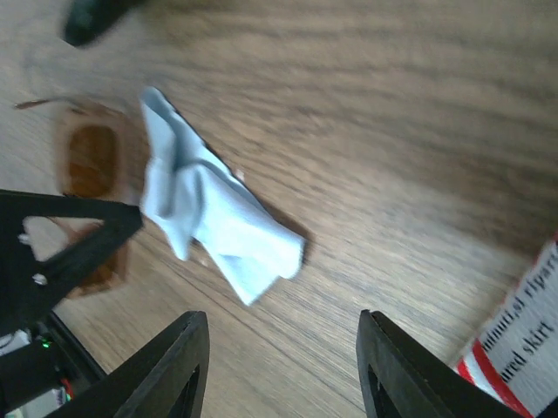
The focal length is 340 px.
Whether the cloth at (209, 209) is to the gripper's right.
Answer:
nope
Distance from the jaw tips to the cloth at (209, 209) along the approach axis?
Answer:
Approx. 9.5cm.
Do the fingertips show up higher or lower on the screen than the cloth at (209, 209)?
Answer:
Lower.
